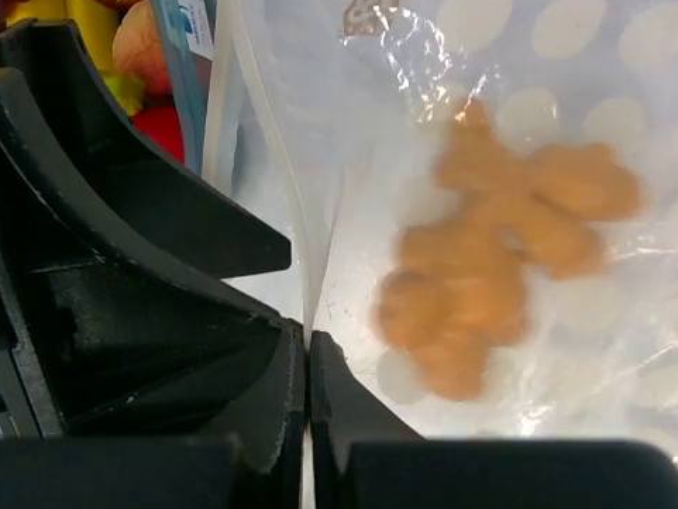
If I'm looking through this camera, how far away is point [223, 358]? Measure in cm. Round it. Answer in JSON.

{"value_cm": 14}

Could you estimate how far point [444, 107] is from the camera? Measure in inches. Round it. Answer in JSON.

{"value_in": 12}

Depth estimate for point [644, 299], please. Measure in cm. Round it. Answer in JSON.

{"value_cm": 28}

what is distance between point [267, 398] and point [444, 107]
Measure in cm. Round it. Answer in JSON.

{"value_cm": 24}

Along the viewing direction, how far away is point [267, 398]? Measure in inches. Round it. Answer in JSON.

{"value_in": 4}

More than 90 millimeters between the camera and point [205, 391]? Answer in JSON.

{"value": true}

